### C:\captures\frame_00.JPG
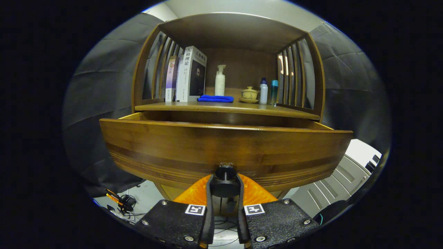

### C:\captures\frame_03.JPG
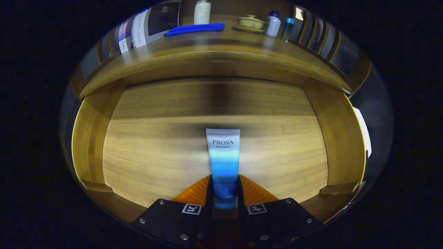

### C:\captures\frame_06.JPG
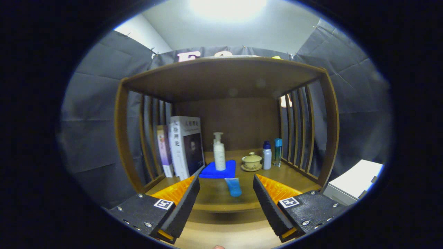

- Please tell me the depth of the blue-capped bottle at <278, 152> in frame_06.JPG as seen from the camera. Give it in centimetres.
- Around 43.0cm
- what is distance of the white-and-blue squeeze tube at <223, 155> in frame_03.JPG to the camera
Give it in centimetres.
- Around 13.3cm
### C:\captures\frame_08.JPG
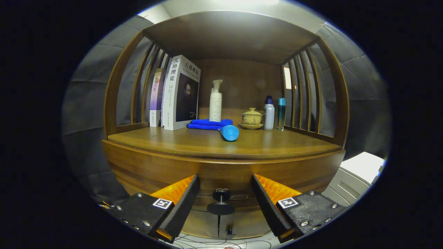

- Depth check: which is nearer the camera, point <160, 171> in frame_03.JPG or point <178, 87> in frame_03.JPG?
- Point <160, 171> in frame_03.JPG
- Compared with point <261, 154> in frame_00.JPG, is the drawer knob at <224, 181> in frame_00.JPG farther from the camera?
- No
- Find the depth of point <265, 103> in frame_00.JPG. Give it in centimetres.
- Around 44.5cm
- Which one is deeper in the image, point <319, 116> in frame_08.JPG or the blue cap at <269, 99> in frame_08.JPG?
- The blue cap at <269, 99> in frame_08.JPG
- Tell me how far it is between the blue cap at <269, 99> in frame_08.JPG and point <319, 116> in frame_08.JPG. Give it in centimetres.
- Around 18.6cm
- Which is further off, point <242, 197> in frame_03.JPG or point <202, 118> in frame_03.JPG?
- Point <202, 118> in frame_03.JPG
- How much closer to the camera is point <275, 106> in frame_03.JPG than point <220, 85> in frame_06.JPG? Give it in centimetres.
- 12.9cm
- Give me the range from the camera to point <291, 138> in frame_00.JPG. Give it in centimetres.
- Around 12.9cm
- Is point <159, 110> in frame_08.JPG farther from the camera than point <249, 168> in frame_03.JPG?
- Yes
